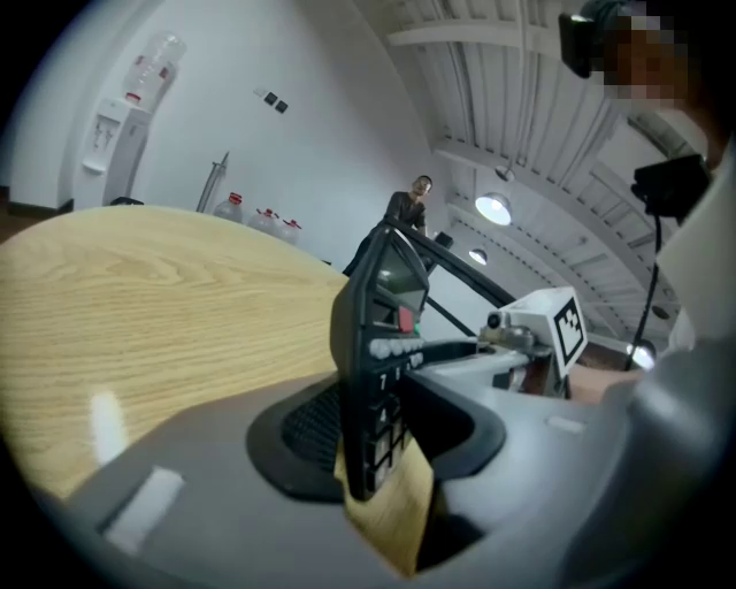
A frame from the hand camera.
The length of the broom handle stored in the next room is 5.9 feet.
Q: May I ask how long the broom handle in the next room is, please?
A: It is 5.9 feet.
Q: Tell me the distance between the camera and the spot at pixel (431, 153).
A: approx. 2.21 m
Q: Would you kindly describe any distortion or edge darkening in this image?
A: Fisheye distortion with dark corners.
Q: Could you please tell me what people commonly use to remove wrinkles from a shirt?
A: A clothes iron or a steamer.
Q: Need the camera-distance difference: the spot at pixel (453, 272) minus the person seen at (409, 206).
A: approx. -0.69 m
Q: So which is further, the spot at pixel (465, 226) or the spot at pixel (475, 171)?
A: the spot at pixel (465, 226)
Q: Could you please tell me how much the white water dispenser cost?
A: Sorry, the photo can't show its price.
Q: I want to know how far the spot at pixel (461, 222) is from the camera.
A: approx. 4.64 m
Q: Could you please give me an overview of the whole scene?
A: This is a wide-angle view from a gripper in an indoor room with white walls and an arched, ribbed ceiling with hanging lamps. A black device with number keys is in front of the gripper, beside a light wood-grain surface. Large clear bottles and a water dispenser are by the wall, and a person in dark clothing is in the background.
